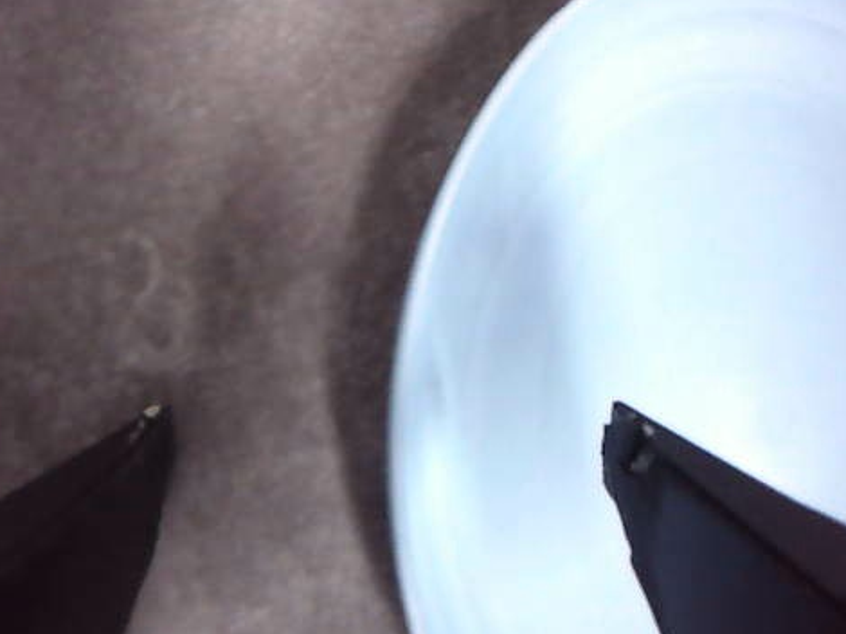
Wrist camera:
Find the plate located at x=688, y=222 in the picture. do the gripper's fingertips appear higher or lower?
lower
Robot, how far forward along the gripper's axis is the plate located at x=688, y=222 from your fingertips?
55mm
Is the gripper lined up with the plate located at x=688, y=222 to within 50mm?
no
